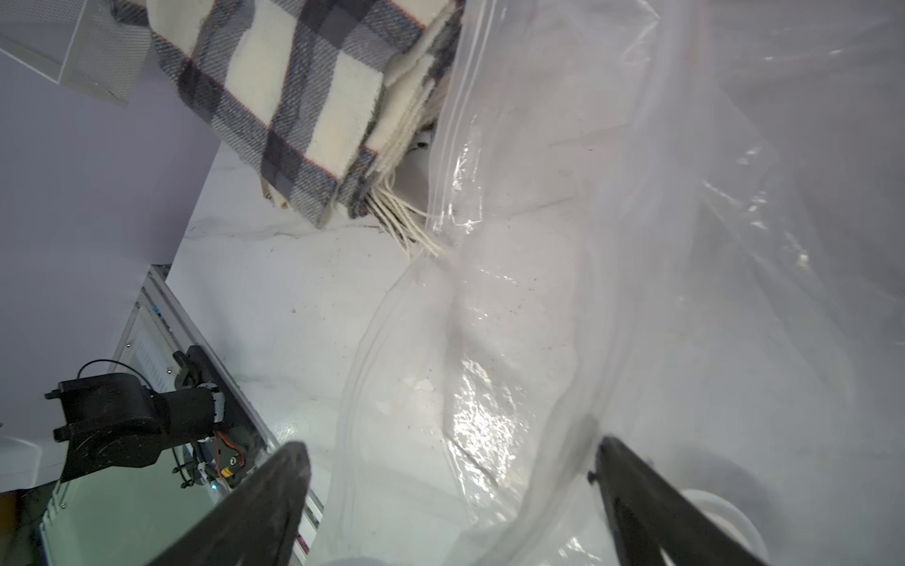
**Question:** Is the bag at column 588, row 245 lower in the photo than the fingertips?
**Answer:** no

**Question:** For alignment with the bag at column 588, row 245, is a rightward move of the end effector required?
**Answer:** yes

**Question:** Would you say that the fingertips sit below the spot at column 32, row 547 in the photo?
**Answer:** no

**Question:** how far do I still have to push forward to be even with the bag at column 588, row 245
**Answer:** 17.9 cm

